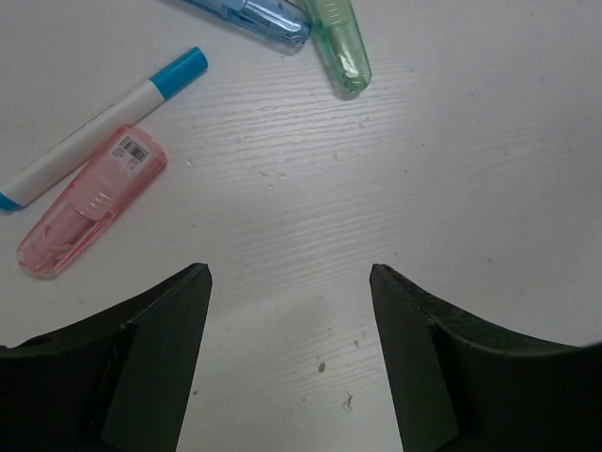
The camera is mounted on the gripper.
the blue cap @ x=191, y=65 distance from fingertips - 12 centimeters
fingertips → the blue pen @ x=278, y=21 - 14 centimeters
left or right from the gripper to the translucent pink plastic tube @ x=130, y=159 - left
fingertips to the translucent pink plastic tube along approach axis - 6 centimeters
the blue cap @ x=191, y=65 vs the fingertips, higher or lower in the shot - higher
